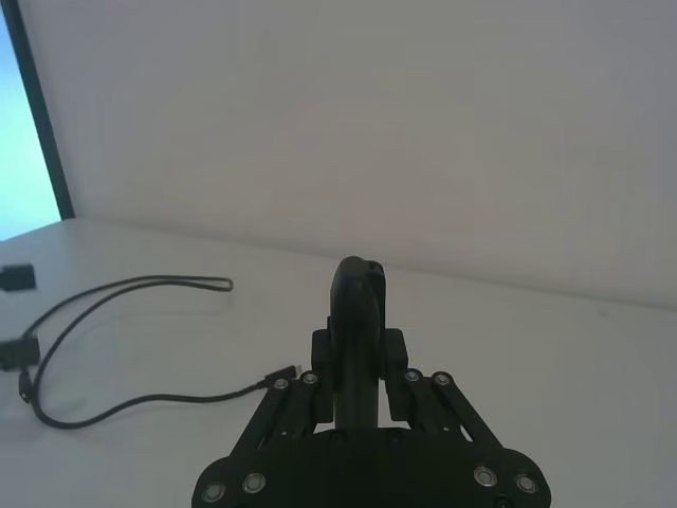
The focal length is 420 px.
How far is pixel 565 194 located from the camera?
0.536 meters

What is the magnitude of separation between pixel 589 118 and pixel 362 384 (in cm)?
49.1

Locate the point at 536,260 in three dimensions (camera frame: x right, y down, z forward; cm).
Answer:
(27.7, 1.0, 58.4)

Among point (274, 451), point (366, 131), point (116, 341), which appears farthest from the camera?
point (366, 131)

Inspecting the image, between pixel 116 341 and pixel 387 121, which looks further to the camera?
pixel 387 121

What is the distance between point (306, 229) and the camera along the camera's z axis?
680mm

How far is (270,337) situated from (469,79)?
0.394m

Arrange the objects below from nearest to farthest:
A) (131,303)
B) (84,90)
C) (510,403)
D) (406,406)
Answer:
1. (406,406)
2. (510,403)
3. (131,303)
4. (84,90)

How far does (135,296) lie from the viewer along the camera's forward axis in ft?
1.719

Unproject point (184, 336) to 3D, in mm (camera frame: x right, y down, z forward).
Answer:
(-173, 91, 460)

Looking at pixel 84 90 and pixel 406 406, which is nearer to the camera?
pixel 406 406

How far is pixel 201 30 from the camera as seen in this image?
594mm

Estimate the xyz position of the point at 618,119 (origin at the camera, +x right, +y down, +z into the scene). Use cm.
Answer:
(32.6, -15.9, 48.3)

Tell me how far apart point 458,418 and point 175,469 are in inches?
10.89

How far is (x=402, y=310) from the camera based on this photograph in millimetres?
514

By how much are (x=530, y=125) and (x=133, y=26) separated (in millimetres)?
591

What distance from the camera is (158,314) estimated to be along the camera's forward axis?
19.42 inches

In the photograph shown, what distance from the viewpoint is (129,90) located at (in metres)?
0.675

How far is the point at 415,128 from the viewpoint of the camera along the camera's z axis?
0.561m

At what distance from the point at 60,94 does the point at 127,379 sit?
0.587 metres

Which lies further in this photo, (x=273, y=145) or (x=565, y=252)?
(x=273, y=145)

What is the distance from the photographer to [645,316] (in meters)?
0.518
